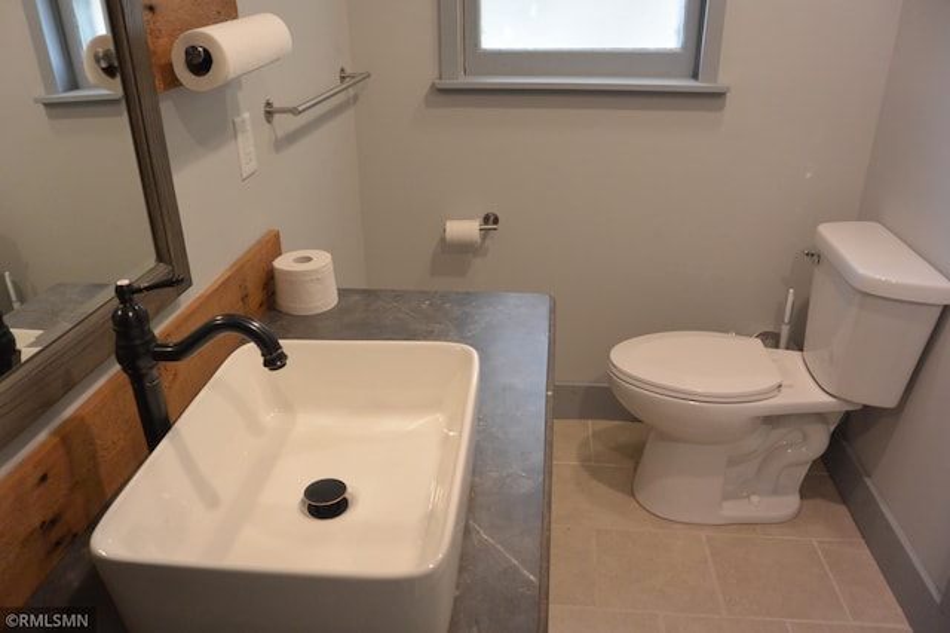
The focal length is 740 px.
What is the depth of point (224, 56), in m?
1.173
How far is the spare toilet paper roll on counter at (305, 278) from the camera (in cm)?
154.7
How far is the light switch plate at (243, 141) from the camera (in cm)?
147.1
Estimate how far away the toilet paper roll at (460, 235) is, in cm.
239.6
